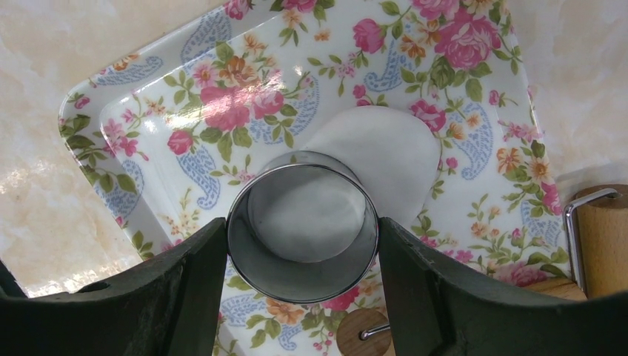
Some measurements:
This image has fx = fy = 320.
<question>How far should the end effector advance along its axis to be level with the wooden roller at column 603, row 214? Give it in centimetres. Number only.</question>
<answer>0.9</answer>
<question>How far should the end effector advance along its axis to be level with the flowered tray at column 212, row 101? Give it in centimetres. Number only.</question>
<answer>5.4</answer>
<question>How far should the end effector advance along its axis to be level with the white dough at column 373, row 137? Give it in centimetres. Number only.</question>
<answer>3.8</answer>
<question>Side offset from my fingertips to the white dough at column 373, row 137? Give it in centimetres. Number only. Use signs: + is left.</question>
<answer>-3.3</answer>
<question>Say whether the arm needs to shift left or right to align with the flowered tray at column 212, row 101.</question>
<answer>left</answer>
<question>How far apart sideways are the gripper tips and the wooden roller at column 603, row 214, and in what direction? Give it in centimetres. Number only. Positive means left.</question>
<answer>-15.0</answer>
